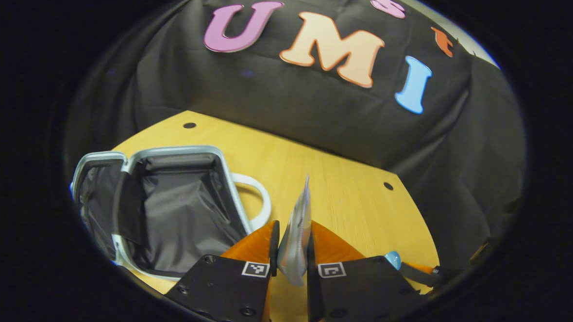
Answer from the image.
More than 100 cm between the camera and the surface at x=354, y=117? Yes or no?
No.
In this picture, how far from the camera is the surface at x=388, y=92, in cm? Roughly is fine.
45
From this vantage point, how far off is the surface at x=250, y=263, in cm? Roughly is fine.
6
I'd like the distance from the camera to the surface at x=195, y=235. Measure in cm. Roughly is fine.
21
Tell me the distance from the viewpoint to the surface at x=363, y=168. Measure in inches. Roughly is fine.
24
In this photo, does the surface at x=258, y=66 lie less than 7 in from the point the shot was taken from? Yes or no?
No.
